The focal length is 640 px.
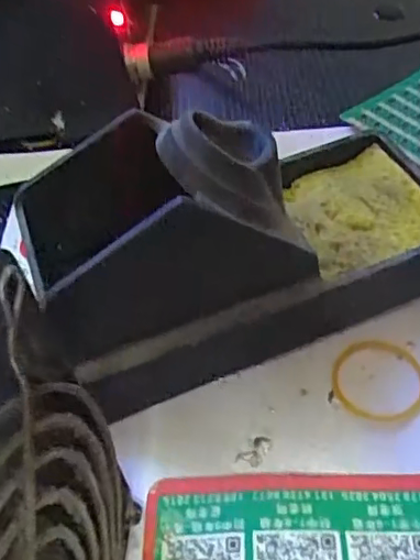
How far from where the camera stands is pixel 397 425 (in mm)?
206

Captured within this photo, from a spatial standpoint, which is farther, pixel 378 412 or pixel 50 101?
pixel 50 101

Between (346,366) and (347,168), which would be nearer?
(346,366)

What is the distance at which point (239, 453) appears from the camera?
205 millimetres

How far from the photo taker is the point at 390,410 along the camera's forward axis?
0.209m

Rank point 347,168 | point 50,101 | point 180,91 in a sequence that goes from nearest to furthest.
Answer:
1. point 347,168
2. point 50,101
3. point 180,91

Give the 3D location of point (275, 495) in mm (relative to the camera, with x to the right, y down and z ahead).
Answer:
(19, 63, 189)

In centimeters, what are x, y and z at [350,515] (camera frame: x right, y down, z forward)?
(4.1, 6.8, 18.6)

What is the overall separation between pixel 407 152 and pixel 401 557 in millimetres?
170

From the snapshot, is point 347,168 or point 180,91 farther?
point 180,91

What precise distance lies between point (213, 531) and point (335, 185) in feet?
0.452

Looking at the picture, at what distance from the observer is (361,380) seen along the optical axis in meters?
0.219

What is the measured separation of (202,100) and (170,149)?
0.519 ft

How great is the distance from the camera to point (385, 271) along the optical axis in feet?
0.710

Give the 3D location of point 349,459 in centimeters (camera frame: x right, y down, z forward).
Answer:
(4.3, 5.6, 20.0)

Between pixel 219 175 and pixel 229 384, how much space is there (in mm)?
76

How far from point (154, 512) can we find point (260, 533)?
0.032m

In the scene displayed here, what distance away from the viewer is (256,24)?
46.7 cm

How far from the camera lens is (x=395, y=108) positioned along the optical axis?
30.3cm

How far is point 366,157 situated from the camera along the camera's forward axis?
0.262 m

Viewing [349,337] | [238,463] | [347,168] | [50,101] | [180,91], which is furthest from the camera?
[180,91]

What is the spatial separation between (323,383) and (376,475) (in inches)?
1.45

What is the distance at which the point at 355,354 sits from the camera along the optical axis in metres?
0.225
